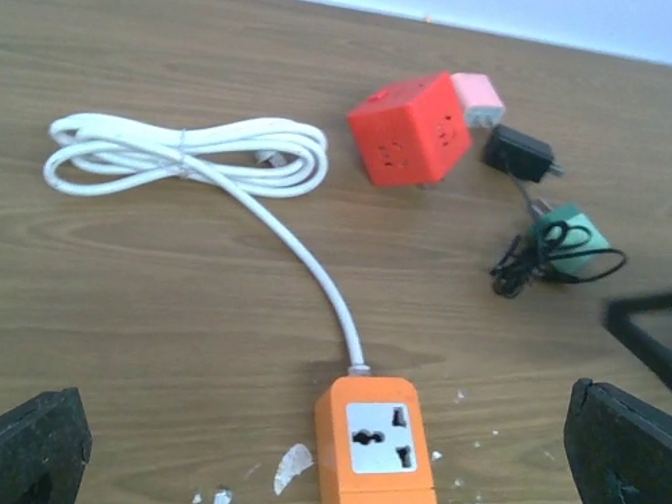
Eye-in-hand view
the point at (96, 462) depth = 25.3 cm
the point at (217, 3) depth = 47.5 cm
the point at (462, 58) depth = 53.2 cm
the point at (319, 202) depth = 37.8 cm
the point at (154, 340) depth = 29.2 cm
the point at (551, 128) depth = 50.7 cm
